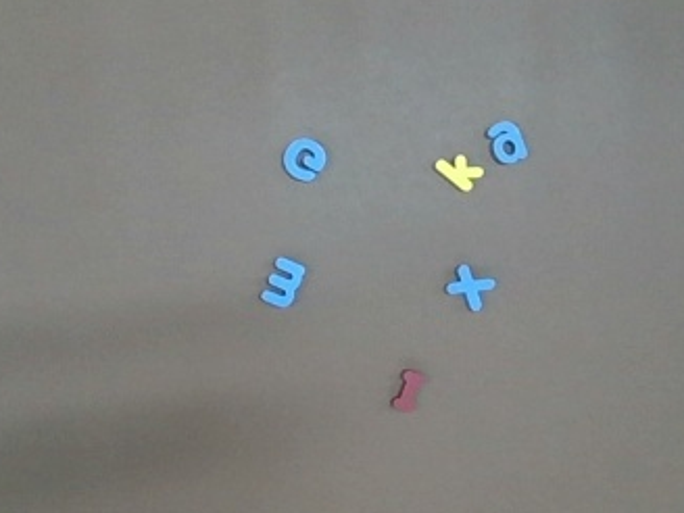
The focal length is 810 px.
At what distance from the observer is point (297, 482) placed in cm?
63.9

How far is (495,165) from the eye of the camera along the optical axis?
637 millimetres

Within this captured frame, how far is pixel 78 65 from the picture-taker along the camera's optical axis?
606 millimetres

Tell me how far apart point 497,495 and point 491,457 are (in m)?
0.031

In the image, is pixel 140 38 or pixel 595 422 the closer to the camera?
pixel 140 38

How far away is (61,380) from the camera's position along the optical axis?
2.033ft

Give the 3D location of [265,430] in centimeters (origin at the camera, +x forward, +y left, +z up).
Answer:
(63.5, 6.1, -13.8)

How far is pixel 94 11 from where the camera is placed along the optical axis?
605mm

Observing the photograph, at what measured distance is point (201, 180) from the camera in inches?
24.38

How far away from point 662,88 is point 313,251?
0.992ft

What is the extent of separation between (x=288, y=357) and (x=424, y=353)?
0.351ft

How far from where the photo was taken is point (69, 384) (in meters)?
0.620

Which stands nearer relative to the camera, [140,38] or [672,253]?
[140,38]

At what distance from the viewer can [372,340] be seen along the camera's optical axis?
25.08 inches

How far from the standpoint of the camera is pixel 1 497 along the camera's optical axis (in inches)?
24.45

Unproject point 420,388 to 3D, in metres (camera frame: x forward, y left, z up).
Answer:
(0.642, -0.061, -0.105)

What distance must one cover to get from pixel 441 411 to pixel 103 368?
0.268 metres

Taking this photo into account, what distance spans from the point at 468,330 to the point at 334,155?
0.173 m

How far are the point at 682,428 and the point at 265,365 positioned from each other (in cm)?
34.1

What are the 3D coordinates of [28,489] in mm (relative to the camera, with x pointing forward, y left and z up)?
(623, 248, -183)

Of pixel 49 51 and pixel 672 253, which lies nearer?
pixel 49 51
